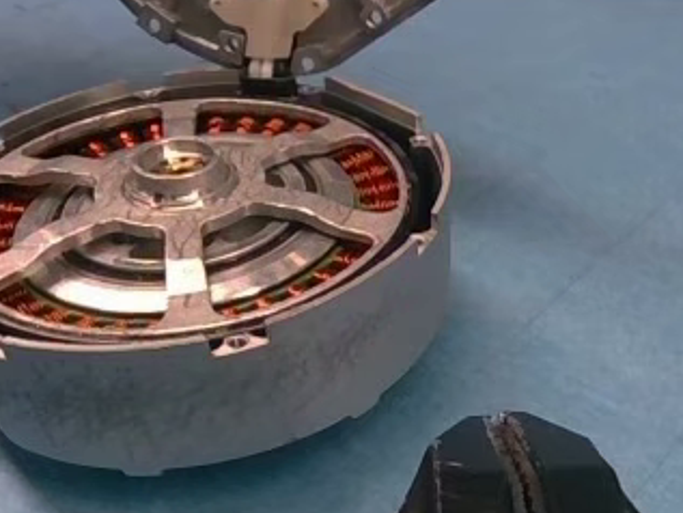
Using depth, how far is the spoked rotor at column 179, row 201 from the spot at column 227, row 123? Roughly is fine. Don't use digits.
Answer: forty-two millimetres
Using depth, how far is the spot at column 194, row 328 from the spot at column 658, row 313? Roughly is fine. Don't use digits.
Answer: ninety-seven millimetres
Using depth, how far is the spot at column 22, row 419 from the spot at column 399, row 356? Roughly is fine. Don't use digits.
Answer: sixty-two millimetres
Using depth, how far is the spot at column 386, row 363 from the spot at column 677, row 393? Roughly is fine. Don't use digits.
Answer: fifty-six millimetres
